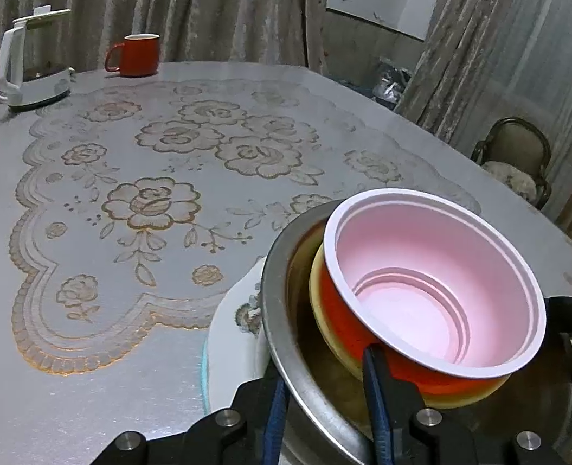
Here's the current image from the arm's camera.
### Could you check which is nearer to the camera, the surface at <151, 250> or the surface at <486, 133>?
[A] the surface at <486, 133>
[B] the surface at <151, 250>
[B] the surface at <151, 250>

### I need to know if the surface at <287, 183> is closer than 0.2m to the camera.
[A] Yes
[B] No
[B] No

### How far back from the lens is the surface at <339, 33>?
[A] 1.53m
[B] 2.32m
[B] 2.32m

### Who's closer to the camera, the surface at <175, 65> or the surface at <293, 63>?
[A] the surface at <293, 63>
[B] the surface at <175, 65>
[B] the surface at <175, 65>

